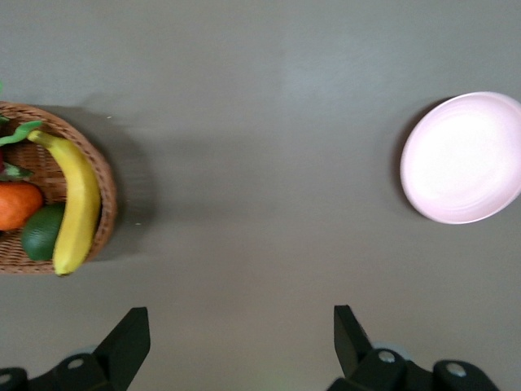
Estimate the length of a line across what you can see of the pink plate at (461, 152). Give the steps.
Physical span ≈ 19.5 cm
Edge pixels: (460, 95), (460, 223)
Span in the image = 223 - 95 = 128 px
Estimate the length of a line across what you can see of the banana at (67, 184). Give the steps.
Physical span ≈ 17.3 cm
Edge pixels: (58, 136), (83, 260)
Span in the image = √((83 - 58)² + (260 - 136)²) = 126 px
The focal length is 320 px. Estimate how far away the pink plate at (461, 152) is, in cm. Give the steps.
Depth = focal length × physical span / span in the image = 320 × 19.5 / 128 = 48.8 cm
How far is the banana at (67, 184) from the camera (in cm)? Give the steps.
Depth = focal length × physical span / span in the image = 320 × 17.3 / 126 = 43.9 cm
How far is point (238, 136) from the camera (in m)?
0.476
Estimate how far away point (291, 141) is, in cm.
47.9
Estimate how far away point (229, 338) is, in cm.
57.1
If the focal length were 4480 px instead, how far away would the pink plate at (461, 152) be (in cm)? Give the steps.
Depth = focal length × physical span / span in the image = 4480 × 19.5 / 128 = 682.5 cm
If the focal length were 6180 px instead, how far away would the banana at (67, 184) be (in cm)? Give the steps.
Depth = focal length × physical span / span in the image = 6180 × 17.3 / 126 = 848.5 cm
